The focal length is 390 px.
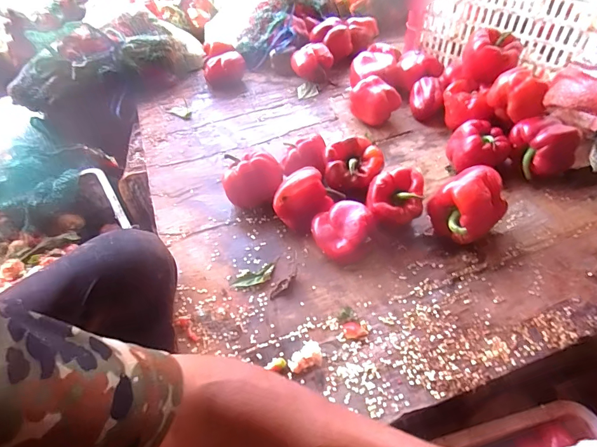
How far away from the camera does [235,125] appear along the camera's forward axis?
0.854 metres

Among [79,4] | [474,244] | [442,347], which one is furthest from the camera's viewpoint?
[79,4]

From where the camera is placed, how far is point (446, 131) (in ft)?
2.655

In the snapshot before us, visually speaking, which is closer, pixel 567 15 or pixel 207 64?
pixel 567 15

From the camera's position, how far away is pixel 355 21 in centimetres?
105.2

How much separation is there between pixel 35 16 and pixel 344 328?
1.441m

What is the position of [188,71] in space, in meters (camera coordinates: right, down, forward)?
(-0.295, -0.407, 1.041)

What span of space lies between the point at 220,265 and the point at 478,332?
375mm

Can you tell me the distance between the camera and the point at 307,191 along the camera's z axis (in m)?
0.604

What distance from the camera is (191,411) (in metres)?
0.257

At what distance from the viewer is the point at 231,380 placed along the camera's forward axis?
0.278 metres

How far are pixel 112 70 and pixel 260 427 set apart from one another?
3.110 ft

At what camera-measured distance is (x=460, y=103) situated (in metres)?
0.753

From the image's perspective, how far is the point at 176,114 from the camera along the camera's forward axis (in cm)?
89.8

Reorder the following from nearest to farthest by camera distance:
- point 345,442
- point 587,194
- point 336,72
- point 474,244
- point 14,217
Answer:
point 345,442 → point 474,244 → point 587,194 → point 14,217 → point 336,72

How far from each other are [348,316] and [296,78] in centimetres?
67.3

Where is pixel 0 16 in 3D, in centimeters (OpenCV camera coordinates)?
(-101.0, -70.2, 131.0)

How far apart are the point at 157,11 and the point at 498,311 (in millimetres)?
1224

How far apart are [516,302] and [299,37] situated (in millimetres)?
816

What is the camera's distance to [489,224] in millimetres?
567

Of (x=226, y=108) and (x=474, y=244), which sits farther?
(x=226, y=108)

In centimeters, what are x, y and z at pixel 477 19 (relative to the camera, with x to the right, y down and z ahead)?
(37.7, -43.0, 82.3)

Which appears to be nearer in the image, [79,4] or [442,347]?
[442,347]
